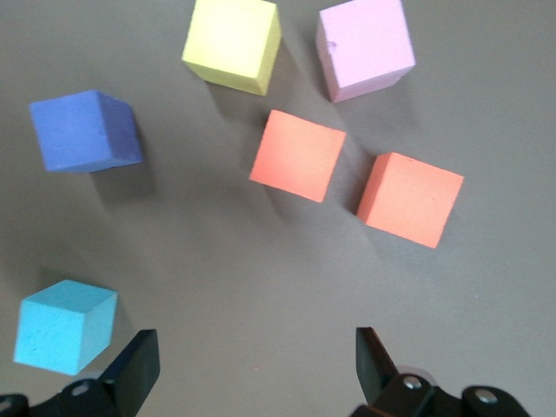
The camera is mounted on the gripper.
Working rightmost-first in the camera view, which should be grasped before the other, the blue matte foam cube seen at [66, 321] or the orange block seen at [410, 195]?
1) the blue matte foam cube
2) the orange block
2) the orange block
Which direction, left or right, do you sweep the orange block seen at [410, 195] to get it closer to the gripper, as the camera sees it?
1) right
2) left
2) left
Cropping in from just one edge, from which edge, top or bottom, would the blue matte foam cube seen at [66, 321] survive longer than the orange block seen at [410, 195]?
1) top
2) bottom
1) top
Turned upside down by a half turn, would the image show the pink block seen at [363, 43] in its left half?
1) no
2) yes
2) yes
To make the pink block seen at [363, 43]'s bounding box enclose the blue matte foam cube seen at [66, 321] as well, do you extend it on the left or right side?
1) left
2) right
1) left
